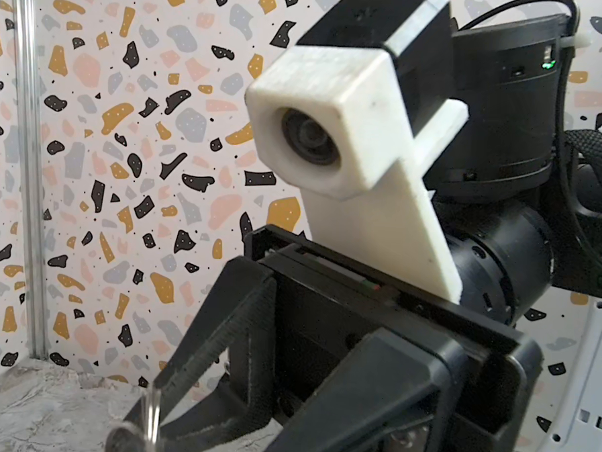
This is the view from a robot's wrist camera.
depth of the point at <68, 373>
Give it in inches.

30.0 in

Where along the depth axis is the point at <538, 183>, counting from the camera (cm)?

21.4 cm

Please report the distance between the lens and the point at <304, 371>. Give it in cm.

17.2 cm

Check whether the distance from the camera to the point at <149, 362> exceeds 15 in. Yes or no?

yes

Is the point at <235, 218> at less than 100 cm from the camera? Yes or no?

yes

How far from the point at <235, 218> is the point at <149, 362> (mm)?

316 mm

